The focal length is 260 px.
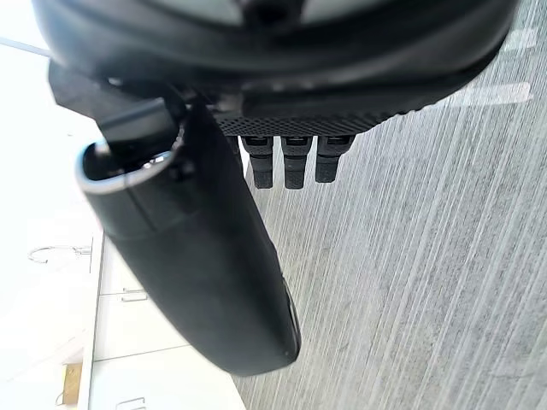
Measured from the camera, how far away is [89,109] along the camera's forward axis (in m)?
0.051

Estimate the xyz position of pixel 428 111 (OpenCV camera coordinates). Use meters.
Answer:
(0.451, -0.291, 0.766)

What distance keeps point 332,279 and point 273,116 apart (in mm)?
1025

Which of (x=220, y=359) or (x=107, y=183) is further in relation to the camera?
(x=220, y=359)

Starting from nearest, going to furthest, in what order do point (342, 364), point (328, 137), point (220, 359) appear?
point (220, 359) < point (328, 137) < point (342, 364)

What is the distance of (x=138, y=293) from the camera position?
1494 millimetres

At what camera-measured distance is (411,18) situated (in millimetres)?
44

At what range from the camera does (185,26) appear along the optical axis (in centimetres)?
4.2

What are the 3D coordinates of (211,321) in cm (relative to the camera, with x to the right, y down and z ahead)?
(-1.6, 2.7, 6.2)

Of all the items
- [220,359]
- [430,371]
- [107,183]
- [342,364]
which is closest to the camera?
[107,183]

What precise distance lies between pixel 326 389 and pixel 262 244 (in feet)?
3.801

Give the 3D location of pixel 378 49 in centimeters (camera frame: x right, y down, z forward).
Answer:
(1.9, -2.9, 4.7)

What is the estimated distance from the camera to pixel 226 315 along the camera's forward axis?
0.062 meters

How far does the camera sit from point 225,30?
0.043m

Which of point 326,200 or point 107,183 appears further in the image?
point 326,200

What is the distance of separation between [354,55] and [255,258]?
0.047 m

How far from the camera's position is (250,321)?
0.066 meters

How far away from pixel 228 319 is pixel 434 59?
73 mm

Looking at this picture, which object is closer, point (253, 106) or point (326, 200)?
point (253, 106)

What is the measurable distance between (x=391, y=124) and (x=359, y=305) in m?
0.632

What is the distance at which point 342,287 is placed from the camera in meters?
0.972

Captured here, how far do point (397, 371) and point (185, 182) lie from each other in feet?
3.098

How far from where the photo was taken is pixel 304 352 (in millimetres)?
1112
